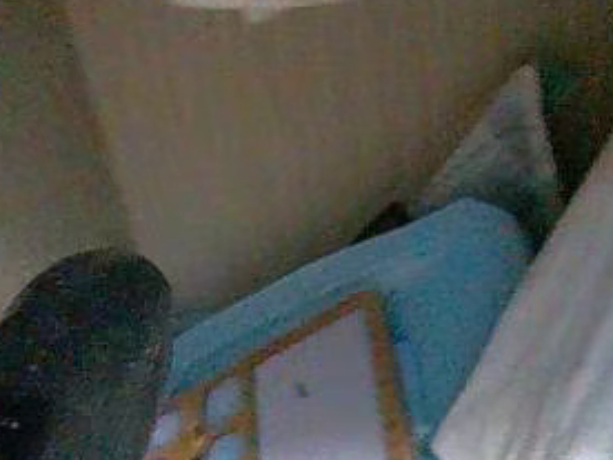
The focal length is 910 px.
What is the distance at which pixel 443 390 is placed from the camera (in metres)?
0.50

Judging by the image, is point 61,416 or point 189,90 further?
point 189,90

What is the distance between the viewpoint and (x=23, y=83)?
0.52m

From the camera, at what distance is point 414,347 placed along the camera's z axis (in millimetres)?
525

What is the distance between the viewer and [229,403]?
0.58 metres

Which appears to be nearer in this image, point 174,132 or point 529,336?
point 529,336

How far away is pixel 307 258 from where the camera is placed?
63.2 cm

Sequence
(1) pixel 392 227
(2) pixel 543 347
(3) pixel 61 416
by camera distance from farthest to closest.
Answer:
1. (1) pixel 392 227
2. (2) pixel 543 347
3. (3) pixel 61 416

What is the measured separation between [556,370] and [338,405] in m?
0.15

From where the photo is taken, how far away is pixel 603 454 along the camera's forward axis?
1.297 feet

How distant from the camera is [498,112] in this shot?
1.695ft

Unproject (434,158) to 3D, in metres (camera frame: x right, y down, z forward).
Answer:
(0.081, -0.045, 0.571)

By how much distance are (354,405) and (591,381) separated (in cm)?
15.5

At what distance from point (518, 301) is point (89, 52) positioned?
30.7cm

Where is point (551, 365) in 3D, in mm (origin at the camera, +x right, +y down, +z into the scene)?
(119, 66, 431)

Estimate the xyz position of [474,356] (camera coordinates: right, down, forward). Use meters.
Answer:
(0.092, 0.070, 0.494)

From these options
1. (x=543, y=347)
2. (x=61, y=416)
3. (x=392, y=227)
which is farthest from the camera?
(x=392, y=227)

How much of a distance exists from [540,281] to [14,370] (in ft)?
1.30

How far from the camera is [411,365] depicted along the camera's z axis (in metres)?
0.52

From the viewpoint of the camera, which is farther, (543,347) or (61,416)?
(543,347)

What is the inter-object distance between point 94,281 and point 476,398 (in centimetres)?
40.4

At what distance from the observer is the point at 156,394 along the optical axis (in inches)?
3.99

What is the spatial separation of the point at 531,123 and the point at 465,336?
0.12 m
